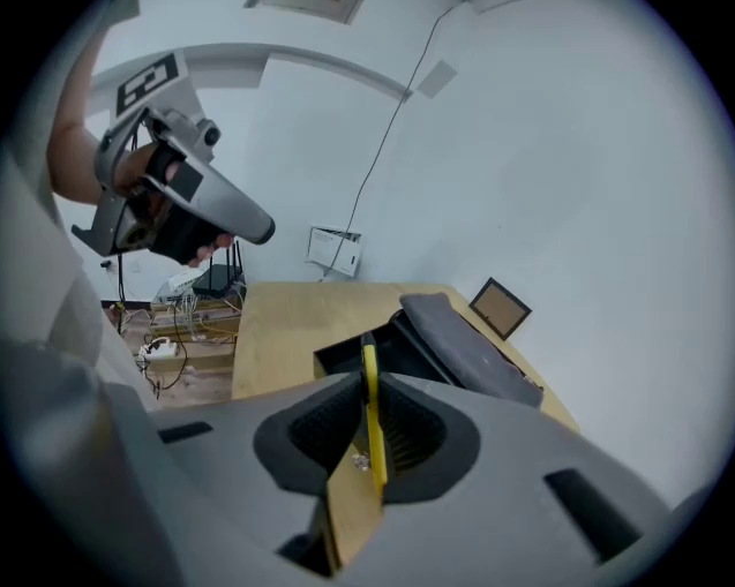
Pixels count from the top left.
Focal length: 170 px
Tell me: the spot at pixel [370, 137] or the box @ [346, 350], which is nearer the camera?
That's the box @ [346, 350].
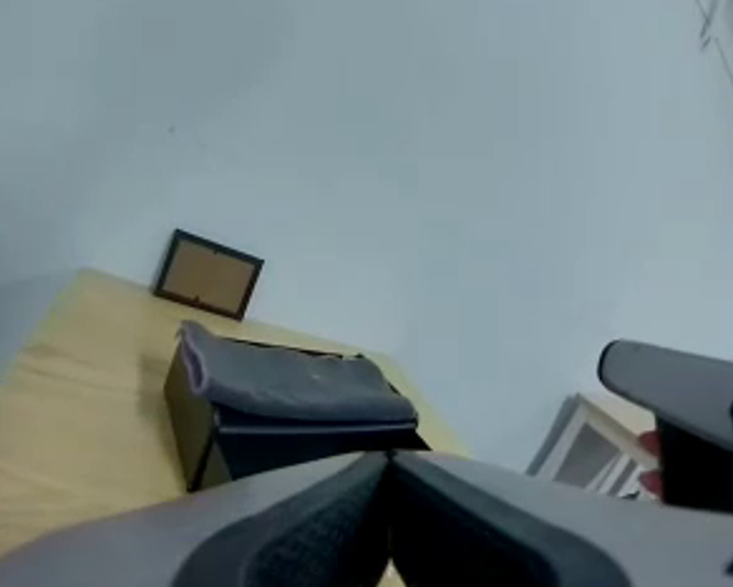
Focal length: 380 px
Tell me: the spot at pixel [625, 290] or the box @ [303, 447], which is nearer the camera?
That's the box @ [303, 447].
